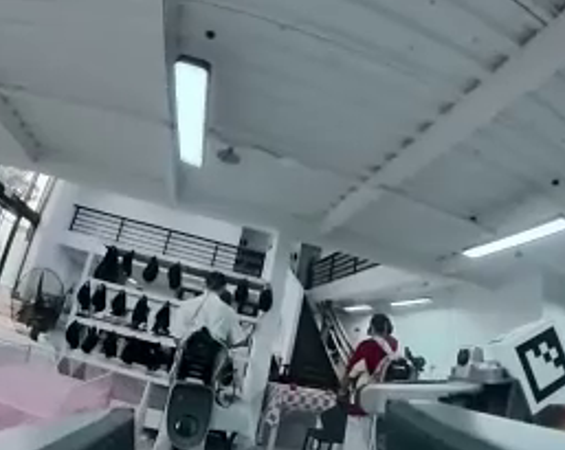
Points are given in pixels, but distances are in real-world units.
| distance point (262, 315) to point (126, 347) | 1.46m |
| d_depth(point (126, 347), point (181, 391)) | 0.84m |
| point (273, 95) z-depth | 2.34m |
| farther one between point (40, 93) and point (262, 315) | point (262, 315) |
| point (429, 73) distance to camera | 1.88m |
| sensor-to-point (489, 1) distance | 1.34m |
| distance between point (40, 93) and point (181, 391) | 2.92m |
